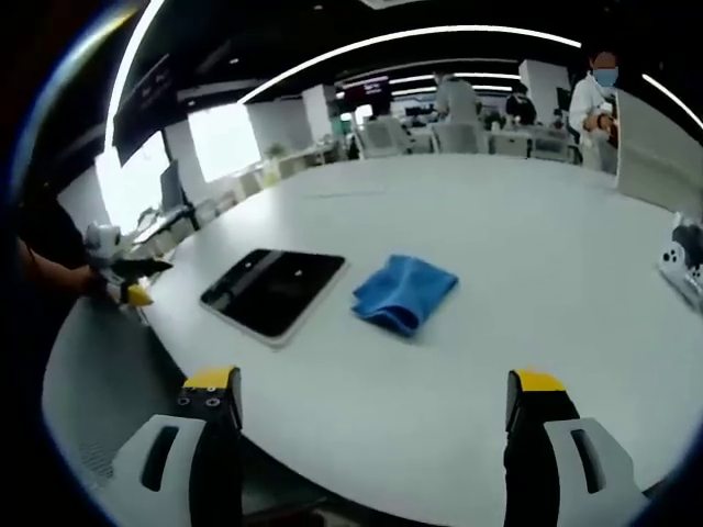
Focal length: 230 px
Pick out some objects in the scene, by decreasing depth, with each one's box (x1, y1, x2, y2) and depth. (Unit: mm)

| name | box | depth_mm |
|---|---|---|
| office chair | [215, 190, 237, 215] | 4216 |
| office chair | [237, 171, 261, 199] | 4189 |
| green plant | [265, 143, 286, 159] | 3810 |
| black monitor | [337, 80, 392, 113] | 2327 |
| office chair | [491, 133, 529, 158] | 2028 |
| office chair | [354, 119, 409, 158] | 2022 |
| office chair | [431, 122, 487, 154] | 1626 |
| black tablet | [201, 249, 345, 346] | 299 |
| blue cloth | [353, 255, 458, 337] | 210 |

